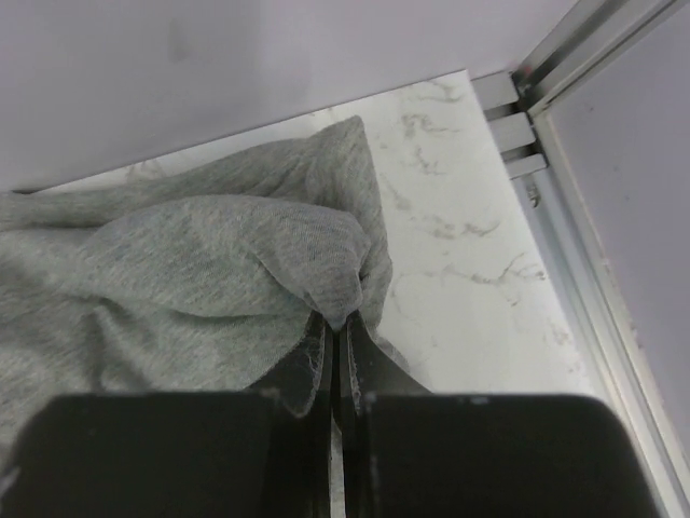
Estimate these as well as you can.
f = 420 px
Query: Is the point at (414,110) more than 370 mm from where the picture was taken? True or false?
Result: False.
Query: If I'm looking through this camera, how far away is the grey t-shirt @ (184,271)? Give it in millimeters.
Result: Approx. 181 mm.
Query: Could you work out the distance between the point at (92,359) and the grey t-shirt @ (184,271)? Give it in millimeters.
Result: Approx. 70 mm.
